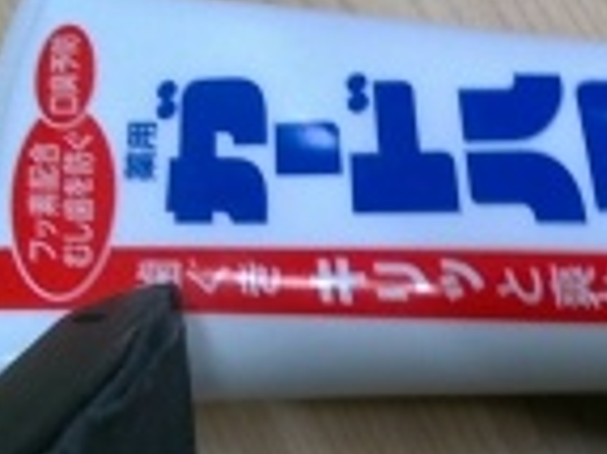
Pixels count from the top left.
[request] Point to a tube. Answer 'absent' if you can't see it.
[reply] <583, 210>
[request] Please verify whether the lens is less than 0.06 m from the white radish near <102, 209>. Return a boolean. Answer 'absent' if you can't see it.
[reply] absent
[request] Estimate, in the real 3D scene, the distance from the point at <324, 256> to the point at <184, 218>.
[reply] Around 0.014 m.
